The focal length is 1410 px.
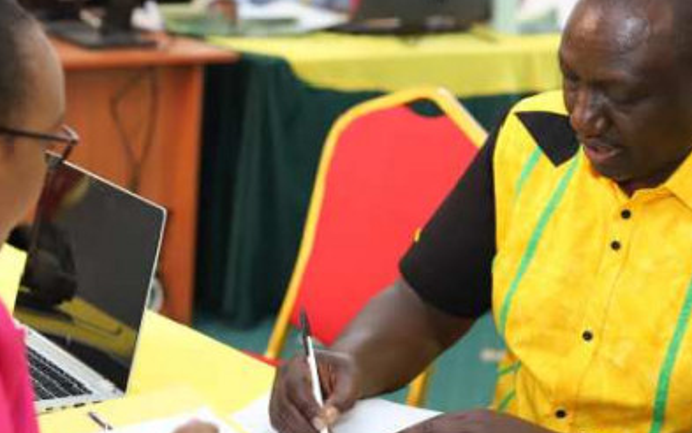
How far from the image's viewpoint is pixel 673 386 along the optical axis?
5.42 feet

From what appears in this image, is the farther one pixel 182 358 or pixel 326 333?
pixel 326 333

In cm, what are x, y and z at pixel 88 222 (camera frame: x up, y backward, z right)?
(-1, -183, -33)

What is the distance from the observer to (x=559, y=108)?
185 centimetres

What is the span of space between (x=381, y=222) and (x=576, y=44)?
0.79 metres

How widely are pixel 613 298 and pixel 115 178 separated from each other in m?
2.54

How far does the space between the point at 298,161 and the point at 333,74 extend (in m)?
0.27

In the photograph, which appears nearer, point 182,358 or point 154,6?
point 182,358

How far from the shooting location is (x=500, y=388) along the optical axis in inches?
76.2

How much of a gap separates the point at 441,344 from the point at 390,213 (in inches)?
17.4

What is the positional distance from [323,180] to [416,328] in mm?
578

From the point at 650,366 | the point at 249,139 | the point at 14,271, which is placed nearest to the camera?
the point at 650,366

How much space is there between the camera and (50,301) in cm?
187

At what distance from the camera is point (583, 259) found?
173cm

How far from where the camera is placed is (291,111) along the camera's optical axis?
4089mm

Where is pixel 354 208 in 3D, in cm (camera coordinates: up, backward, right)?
(1, -238, 1)

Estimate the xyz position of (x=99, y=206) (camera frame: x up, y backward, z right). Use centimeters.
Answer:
(1, -182, -32)

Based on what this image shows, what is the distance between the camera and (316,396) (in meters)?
1.53

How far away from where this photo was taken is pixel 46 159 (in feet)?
3.45

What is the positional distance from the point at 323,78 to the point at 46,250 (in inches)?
90.9

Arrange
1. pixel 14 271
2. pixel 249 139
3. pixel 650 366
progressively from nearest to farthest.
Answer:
1. pixel 650 366
2. pixel 14 271
3. pixel 249 139

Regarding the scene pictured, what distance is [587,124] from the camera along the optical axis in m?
1.61
